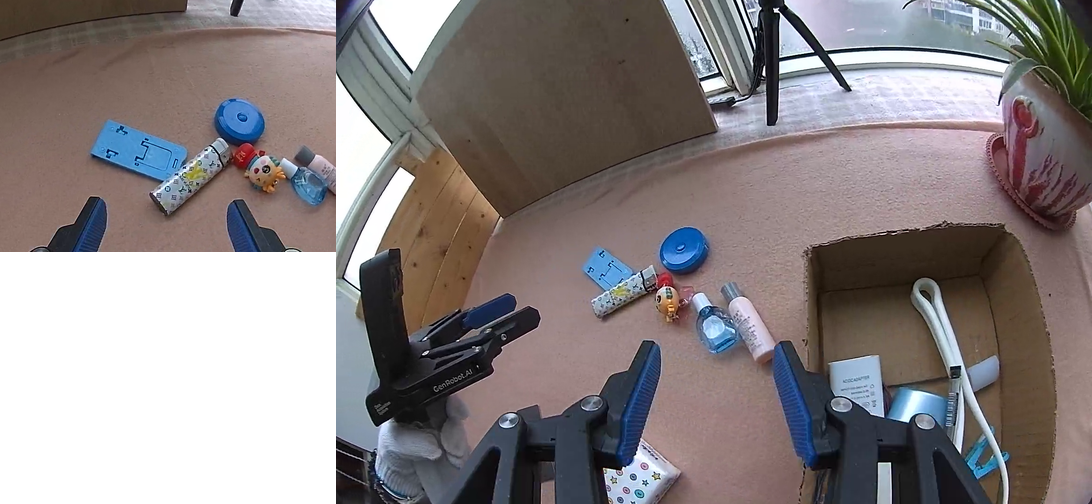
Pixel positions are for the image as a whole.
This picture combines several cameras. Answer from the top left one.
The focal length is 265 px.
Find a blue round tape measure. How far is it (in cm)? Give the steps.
Location: (240, 121)
Opposite edges: (217, 107), (260, 136)
Span in the image = sqrt((260 - 217)^2 + (136 - 107)^2) = 52 px
Real span: about 4.9 cm
Depth = focal length * real span / span in the image = 265 * 4.9 / 52 = 25.0 cm
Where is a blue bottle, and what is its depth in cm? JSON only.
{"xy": [306, 186], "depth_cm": 21.4}
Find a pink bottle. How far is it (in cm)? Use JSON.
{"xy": [330, 174], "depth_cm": 22.0}
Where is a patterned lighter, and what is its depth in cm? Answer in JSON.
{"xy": [190, 176], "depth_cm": 20.7}
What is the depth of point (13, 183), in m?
0.195
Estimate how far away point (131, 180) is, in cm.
21.3
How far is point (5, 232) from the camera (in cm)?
17.2
